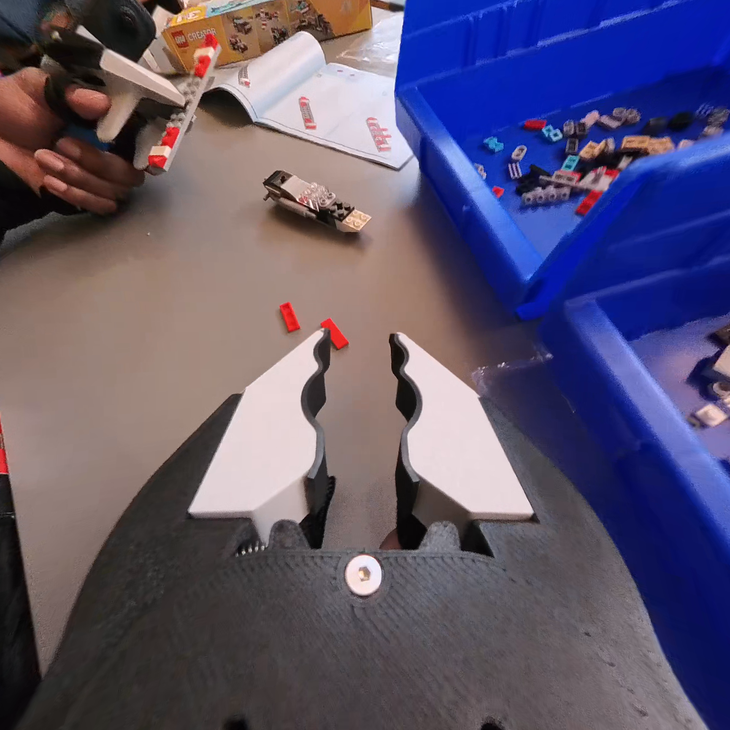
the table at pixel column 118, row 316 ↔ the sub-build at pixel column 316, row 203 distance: 17.9 cm
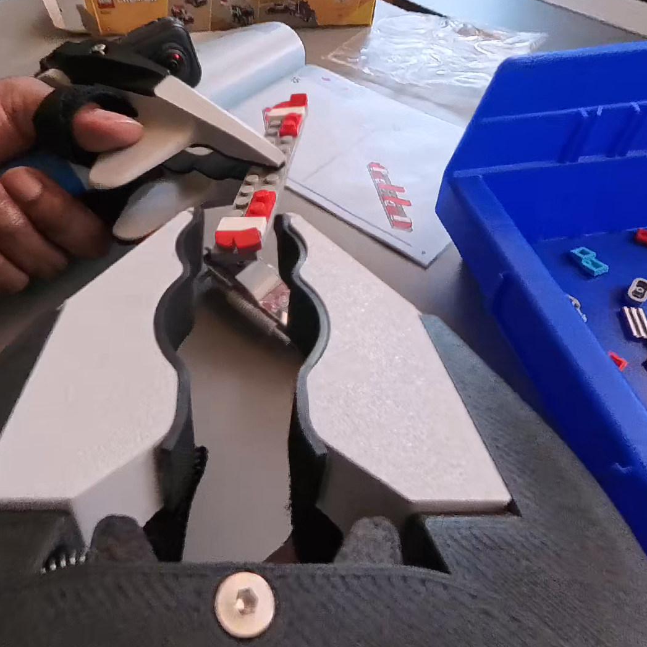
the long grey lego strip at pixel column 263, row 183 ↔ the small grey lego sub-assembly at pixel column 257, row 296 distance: 6.3 cm
